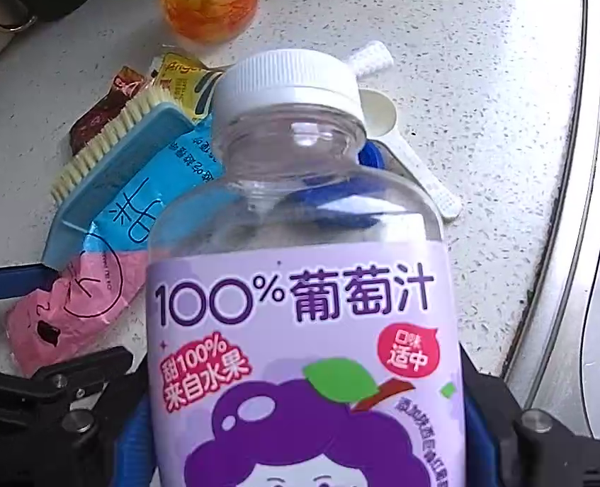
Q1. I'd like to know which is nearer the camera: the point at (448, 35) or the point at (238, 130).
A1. the point at (238, 130)

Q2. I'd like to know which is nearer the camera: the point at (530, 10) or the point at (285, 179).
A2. the point at (285, 179)

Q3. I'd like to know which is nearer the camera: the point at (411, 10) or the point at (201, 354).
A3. the point at (201, 354)

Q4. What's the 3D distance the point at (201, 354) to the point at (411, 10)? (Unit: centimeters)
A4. 24.8 centimetres

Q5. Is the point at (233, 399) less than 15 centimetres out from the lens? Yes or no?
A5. yes

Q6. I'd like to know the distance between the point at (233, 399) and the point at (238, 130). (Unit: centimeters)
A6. 5.5 centimetres

